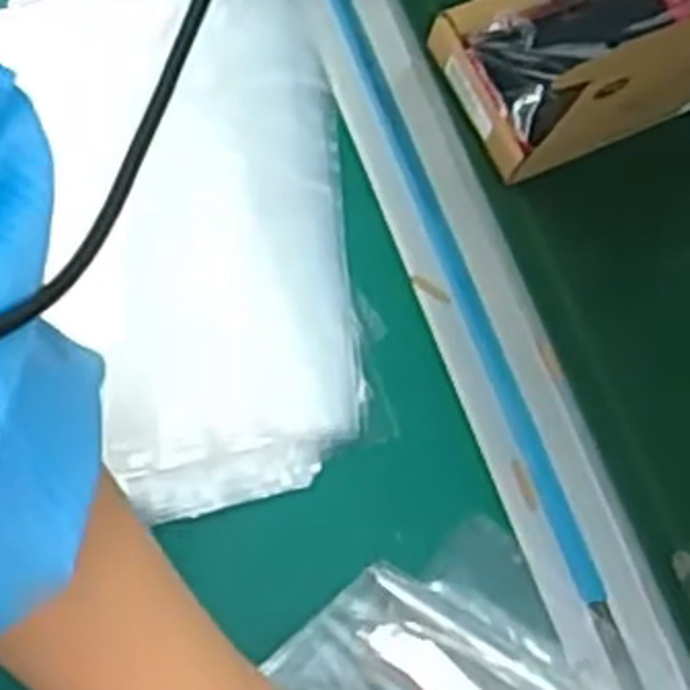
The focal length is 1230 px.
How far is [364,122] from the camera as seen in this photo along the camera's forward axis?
1.789 feet

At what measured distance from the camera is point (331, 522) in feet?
1.61

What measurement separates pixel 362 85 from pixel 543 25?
0.284 ft

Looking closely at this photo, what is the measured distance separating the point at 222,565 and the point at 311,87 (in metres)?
0.21

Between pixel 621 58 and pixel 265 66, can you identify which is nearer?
pixel 621 58

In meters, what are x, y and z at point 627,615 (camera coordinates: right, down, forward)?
(0.110, 0.106, 0.507)

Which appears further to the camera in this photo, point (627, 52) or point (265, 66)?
point (265, 66)

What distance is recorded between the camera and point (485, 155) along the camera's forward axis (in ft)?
1.82

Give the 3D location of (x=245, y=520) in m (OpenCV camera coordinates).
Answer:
(-0.040, 0.069, 0.488)

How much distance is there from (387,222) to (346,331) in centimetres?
5.5

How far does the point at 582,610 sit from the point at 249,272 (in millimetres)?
188

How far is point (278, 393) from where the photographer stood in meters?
0.50

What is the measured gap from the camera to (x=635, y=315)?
1.781 ft

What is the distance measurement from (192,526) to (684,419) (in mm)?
209

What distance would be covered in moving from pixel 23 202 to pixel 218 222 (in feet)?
0.70

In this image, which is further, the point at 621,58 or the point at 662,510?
the point at 662,510

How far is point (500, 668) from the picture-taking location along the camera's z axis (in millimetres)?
480

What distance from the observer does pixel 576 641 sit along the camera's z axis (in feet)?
1.60

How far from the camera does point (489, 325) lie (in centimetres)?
54.1

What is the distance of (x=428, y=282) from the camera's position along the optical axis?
0.53 metres

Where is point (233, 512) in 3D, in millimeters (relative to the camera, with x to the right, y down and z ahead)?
(-45, 66, 487)
